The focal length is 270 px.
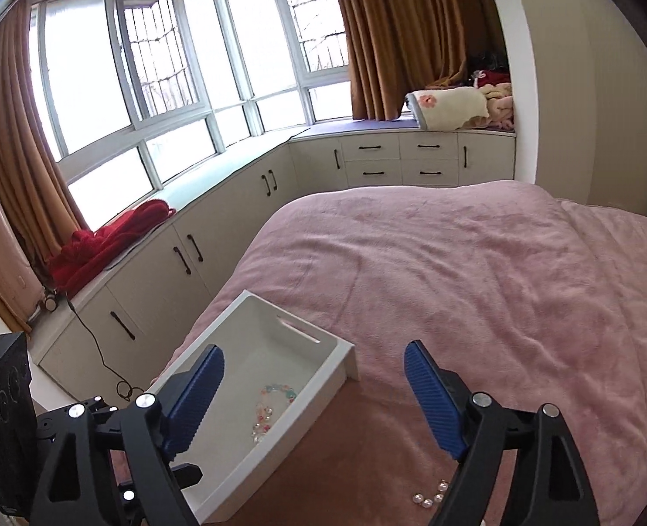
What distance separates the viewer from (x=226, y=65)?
5.891ft

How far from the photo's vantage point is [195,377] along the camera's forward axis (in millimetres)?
91

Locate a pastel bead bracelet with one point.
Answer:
[278,392]

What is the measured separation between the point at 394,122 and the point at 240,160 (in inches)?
40.06

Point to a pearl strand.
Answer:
(426, 502)

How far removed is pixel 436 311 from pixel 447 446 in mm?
353

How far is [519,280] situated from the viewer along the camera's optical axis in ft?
1.255

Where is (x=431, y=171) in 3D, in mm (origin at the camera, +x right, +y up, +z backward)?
(649, 553, -1454)

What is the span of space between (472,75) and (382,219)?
1.539m

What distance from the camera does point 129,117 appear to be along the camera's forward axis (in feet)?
3.618

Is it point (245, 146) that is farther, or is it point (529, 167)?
point (245, 146)

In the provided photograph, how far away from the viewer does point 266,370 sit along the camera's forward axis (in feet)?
1.269

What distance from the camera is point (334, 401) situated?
331 mm

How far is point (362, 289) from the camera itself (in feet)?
1.548

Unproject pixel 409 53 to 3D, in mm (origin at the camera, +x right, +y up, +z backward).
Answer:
(619, 1493, -1401)

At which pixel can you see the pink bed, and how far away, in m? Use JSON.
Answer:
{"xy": [468, 288], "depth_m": 0.418}

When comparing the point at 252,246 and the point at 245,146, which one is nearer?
the point at 252,246

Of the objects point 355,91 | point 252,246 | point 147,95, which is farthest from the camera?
point 355,91

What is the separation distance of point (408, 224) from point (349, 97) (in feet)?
5.941

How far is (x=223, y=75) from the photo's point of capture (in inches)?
70.83
